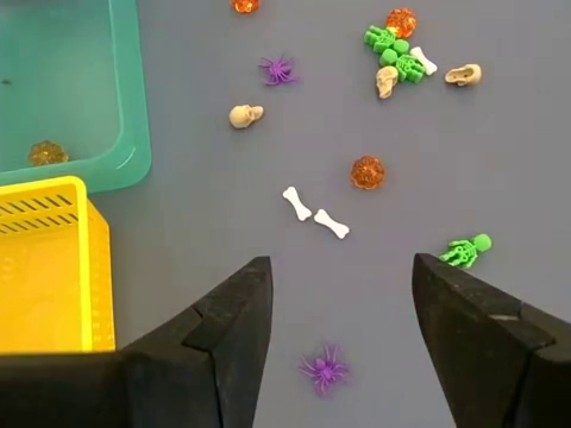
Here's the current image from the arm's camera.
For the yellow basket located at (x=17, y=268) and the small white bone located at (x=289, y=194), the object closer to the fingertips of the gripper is the small white bone.
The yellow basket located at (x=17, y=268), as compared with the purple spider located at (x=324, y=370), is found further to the left in the image.
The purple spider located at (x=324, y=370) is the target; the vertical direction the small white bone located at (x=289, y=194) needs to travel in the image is down.
